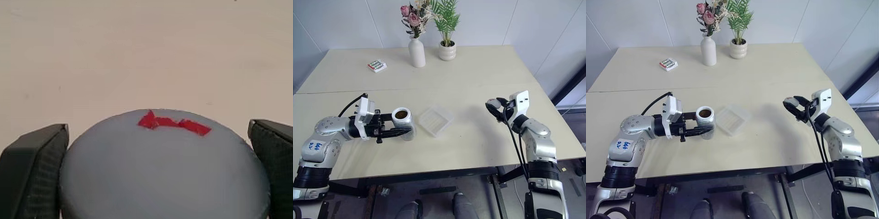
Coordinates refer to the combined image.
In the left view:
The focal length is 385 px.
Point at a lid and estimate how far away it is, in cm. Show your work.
Position in the image: (163, 195)
Opposite edges: (59, 198), (269, 198)
Apparent size = 269 − 59 = 210 px
Real size ≈ 4.5 cm
Depth = focal length × real size / apparent size = 385 × 4.5 / 210 = 8.2 cm
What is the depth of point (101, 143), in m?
0.091
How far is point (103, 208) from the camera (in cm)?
7.6
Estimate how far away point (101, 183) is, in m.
0.081
